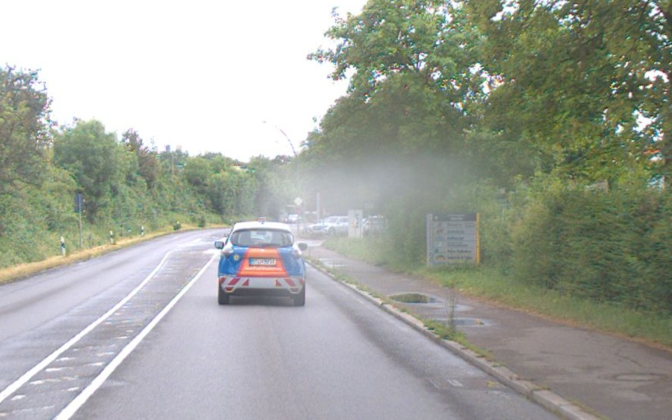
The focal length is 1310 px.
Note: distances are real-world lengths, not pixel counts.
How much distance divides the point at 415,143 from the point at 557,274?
13.7m

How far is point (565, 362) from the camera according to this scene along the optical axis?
14.0 metres

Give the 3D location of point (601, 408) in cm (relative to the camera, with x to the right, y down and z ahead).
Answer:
(214, 152, 1067)

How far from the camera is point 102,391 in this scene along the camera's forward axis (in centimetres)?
1182

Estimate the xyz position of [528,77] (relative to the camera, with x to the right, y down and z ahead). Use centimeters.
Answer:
(355, -233, 2446)

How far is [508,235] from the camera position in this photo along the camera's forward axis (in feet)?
105

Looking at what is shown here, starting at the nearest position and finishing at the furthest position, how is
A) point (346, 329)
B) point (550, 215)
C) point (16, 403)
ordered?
point (16, 403) < point (346, 329) < point (550, 215)

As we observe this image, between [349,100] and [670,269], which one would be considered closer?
[670,269]

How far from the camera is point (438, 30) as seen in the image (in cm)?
4277

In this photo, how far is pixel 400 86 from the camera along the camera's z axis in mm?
42236

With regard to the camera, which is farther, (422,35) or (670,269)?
(422,35)

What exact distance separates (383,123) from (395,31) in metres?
4.22

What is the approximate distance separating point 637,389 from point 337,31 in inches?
1313

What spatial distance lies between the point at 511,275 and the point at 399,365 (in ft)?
52.6

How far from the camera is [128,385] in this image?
12.2 m

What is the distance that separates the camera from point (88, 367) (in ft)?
45.0

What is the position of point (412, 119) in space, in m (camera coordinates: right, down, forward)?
(2.64, -3.00, 46.01)

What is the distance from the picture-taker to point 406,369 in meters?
14.0

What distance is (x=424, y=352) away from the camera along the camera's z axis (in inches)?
650

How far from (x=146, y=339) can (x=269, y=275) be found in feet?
24.3

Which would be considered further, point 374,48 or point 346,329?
point 374,48

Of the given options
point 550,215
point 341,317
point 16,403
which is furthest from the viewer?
point 550,215

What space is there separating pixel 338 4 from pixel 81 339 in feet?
92.1
